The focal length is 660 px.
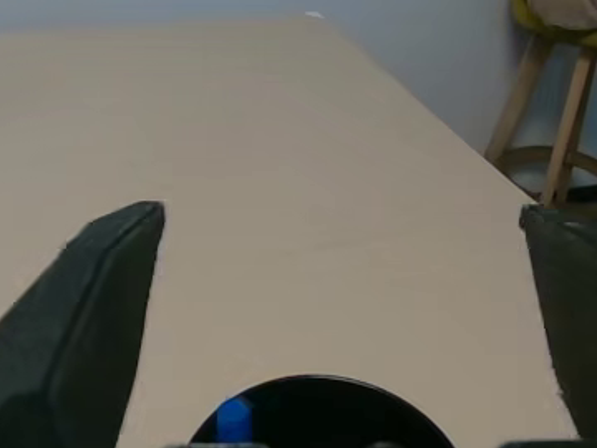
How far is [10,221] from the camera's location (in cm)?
49.3

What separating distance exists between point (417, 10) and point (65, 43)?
0.90 metres

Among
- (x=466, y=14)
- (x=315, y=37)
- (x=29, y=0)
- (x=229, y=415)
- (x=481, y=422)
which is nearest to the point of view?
(x=229, y=415)

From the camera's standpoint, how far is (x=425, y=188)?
55.2 cm

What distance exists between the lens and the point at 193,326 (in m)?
0.40

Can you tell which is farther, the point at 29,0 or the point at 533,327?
the point at 29,0

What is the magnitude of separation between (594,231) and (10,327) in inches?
3.46

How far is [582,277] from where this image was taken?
0.10 meters

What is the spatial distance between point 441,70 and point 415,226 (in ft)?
3.89

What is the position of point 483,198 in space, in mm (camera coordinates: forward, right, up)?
(541, 152, 22)

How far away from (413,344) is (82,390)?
324mm

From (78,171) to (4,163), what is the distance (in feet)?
0.25

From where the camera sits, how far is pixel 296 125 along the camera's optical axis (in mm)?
652

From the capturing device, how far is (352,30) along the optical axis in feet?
4.80

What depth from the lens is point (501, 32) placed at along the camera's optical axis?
1579 millimetres

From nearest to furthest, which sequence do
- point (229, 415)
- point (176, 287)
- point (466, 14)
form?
point (229, 415), point (176, 287), point (466, 14)

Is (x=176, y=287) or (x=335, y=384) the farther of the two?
(x=176, y=287)

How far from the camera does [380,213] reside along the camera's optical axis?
0.52 metres

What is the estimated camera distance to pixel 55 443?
0.276 ft

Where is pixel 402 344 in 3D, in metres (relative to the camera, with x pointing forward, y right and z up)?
(0.395, 0.061, -0.070)

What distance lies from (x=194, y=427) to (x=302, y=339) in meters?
0.09

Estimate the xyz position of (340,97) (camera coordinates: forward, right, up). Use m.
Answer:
(0.719, 0.048, 0.143)

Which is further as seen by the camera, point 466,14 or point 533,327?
point 466,14
